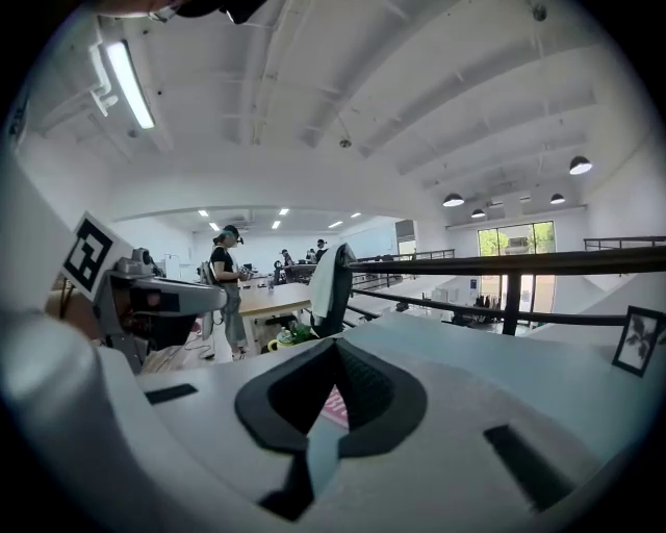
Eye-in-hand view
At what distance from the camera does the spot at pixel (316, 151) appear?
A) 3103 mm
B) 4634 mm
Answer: A
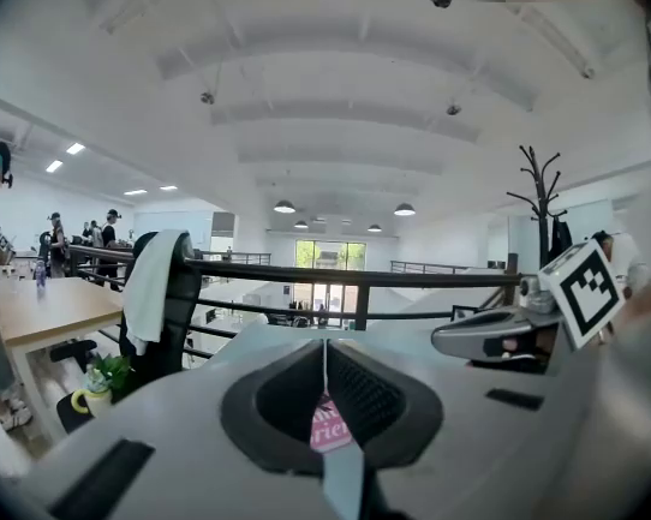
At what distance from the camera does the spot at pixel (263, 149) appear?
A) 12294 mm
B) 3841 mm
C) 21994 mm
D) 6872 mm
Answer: B
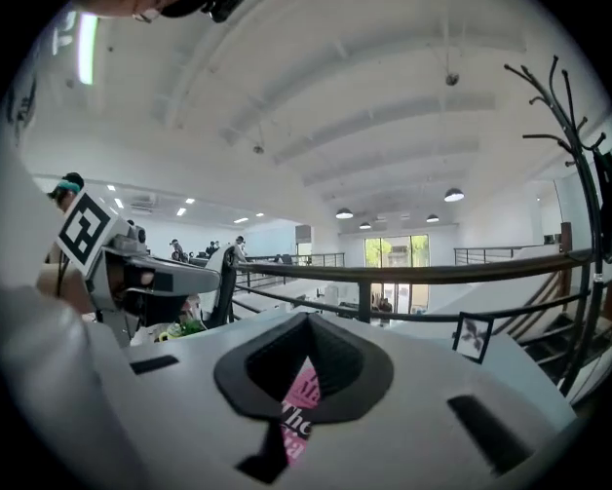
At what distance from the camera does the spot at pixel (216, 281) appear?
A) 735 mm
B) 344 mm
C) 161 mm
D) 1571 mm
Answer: C
